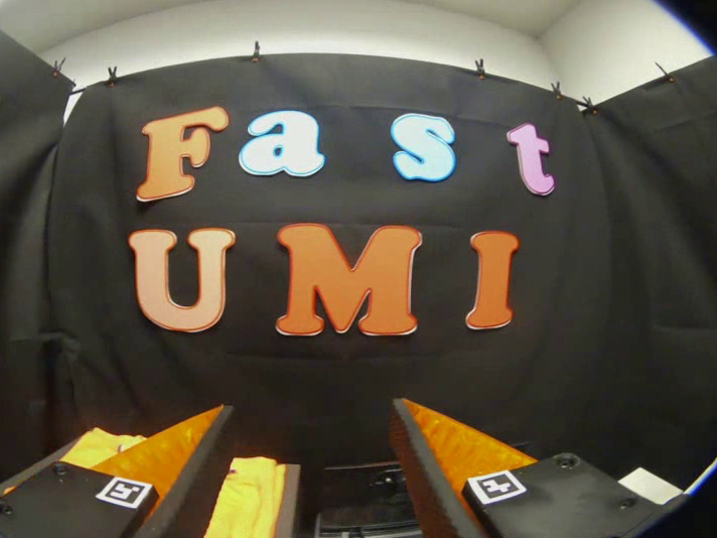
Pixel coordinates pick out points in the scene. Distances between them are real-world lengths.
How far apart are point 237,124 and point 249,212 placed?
0.33 m

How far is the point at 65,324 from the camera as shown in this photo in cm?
67.0

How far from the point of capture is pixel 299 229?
0.84 meters

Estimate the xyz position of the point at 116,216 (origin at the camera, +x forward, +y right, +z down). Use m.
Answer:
(0.777, -0.710, -0.189)

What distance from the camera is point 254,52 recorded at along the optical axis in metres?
0.87

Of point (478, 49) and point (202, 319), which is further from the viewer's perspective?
point (478, 49)

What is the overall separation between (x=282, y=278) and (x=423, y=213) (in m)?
0.43

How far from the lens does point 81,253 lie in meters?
0.74

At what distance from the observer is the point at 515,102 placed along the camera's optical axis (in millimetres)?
953

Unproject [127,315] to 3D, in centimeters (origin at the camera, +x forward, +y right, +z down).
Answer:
(78.4, -66.9, 15.6)

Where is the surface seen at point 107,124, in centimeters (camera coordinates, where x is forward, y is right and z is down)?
(76.7, -82.2, -57.9)

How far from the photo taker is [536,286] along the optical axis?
929 mm

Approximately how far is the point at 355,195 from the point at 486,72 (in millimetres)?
844

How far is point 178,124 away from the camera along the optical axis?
2.662 ft

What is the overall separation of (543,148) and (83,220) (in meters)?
1.54

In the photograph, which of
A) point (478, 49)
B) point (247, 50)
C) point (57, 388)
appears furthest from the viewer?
point (478, 49)

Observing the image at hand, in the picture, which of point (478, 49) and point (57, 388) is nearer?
point (57, 388)

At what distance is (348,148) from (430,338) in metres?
0.64

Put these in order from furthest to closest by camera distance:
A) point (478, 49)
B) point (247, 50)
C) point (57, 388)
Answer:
1. point (478, 49)
2. point (247, 50)
3. point (57, 388)

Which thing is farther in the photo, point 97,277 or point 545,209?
point 545,209

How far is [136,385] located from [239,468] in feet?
2.07

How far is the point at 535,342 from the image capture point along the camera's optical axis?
0.93 metres

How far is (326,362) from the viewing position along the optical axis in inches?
33.18
